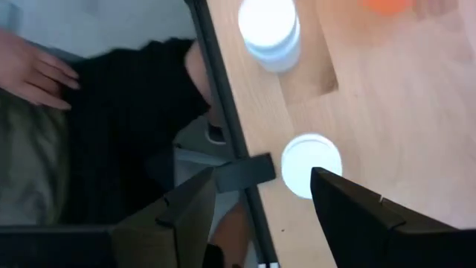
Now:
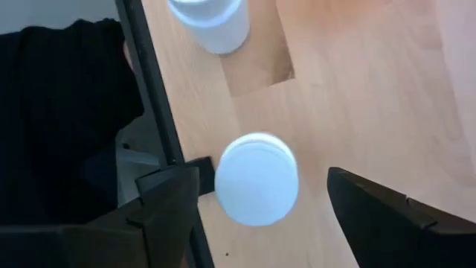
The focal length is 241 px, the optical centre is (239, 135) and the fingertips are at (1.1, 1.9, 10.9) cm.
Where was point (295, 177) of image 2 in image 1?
[341, 170]
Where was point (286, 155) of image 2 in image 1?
[334, 152]
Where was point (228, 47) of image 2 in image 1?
[285, 67]
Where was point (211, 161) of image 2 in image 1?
[271, 156]
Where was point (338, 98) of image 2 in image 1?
[377, 106]
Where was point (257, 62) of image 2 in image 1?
[307, 77]
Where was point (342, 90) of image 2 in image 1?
[380, 99]
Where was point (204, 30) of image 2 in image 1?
[269, 60]
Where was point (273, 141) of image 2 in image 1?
[322, 140]
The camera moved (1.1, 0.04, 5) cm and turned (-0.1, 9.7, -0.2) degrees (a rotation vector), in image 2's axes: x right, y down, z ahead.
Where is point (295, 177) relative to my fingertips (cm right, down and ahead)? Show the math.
Same point in image 1: (341, 170)
Lens distortion: small
With the camera's turn undone = (341, 170) rotated by (0.1, -9.7, 0.2) degrees = (296, 168)
Parallax in y = 168 - 177 = -9 px, too small to triangulate
Depth by eye ≈ 10.0 cm
Right of the camera = (x - centre x) × depth / focal length = (295 - 239) × 10.0 / 241 = 2.3 cm
Down from the camera = (y - centre y) × depth / focal length = (177 - 135) × 10.0 / 241 = 1.7 cm
Offset = (right, down, depth) - fingertips = (2.3, 1.7, 10.0) - (1.1, 1.9, 10.9) = (1.2, -0.2, -0.9) cm
If I closed now, would that point be between the fingertips? yes
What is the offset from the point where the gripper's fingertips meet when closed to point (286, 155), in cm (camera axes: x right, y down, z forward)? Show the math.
Same point in image 1: (334, 152)
Lens distortion: small
With the camera's turn undone = (334, 152) rotated by (0.1, -9.7, 0.2) degrees = (289, 151)
Parallax in y = 151 - 155 = -4 px, too small to triangulate
Depth by eye ≈ 9.9 cm
Right of the camera = (x - centre x) × depth / focal length = (286 - 239) × 9.9 / 241 = 1.9 cm
Down from the camera = (y - centre y) × depth / focal length = (155 - 135) × 9.9 / 241 = 0.8 cm
Offset = (right, down, depth) - fingertips = (1.9, 0.8, 9.9) - (1.1, 1.9, 10.9) = (0.8, -1.1, -1.0) cm
If I closed now, would that point be between the fingertips? maybe
